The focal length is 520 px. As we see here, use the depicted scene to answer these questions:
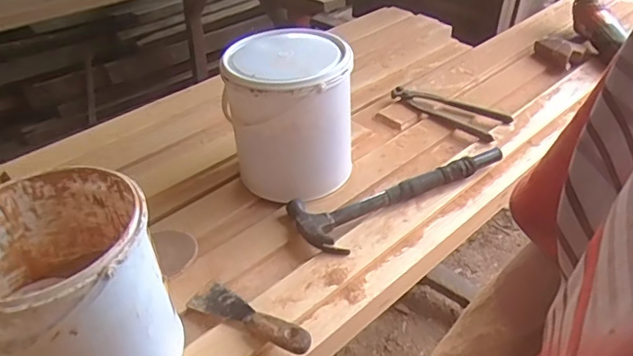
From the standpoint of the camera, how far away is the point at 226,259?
673mm

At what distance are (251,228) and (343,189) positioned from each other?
0.150 metres

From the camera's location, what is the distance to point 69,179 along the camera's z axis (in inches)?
20.94

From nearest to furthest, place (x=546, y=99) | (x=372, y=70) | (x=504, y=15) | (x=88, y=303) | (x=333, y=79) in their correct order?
(x=88, y=303)
(x=333, y=79)
(x=546, y=99)
(x=372, y=70)
(x=504, y=15)

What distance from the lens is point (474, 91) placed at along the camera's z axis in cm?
101.5

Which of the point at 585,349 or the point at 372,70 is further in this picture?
the point at 372,70

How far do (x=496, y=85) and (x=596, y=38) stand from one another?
0.976 ft

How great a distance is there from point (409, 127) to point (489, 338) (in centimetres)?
57.6

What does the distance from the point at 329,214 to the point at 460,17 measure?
1.205 m

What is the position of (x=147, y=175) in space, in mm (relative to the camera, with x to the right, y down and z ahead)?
(-266, -4, 819)

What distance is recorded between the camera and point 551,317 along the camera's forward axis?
0.305 meters

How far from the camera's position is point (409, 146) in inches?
34.27

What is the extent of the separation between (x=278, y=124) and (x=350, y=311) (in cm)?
25.4

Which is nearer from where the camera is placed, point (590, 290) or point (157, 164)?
point (590, 290)

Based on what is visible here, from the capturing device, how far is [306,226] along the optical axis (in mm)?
680

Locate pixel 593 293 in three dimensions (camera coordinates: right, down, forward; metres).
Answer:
(0.131, 0.055, 0.246)

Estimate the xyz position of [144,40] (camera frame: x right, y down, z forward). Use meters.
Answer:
(-0.718, -0.574, 2.170)

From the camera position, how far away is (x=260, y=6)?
248.4cm

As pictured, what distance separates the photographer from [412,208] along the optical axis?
740mm

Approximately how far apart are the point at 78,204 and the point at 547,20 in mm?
1195

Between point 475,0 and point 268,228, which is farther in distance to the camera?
point 475,0

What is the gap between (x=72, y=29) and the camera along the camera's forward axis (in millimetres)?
1818

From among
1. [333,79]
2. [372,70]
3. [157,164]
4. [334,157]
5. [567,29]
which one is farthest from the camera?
[567,29]
